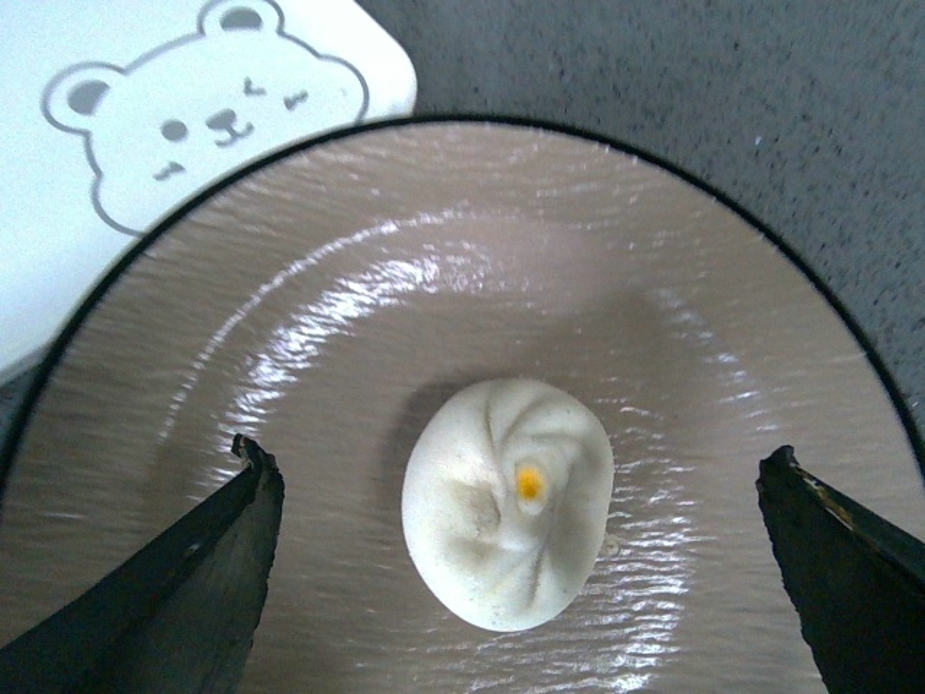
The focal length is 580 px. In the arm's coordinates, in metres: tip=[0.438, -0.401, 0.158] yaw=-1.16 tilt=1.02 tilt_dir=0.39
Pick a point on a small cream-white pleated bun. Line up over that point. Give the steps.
Small cream-white pleated bun: at (509, 506)
Going straight down, the gripper lands at: (495, 512)
Offset right in the image ≈ 0.004 m
Offset up in the image ≈ 0.002 m
Image right, in the arm's axes = (cos(yaw), sin(yaw)) = (cos(-1.16), sin(-1.16)) = (0.399, -0.917)
Image up, in the arm's axes = (-sin(yaw), cos(yaw)) = (0.917, 0.399)
Move = offset right * image right + offset up * image up = 0.004 * (0.399, -0.917) + 0.002 * (0.917, 0.399) = (0.003, -0.003) m
Target = tip + move = (0.438, -0.401) + (0.003, -0.003) = (0.441, -0.404) m
Distance to move = sqrt(0.003^2 + (-0.003)^2) = 0.004 m
Lined up before moving (within 0.02 m)? 0.004 < 0.02, so yes
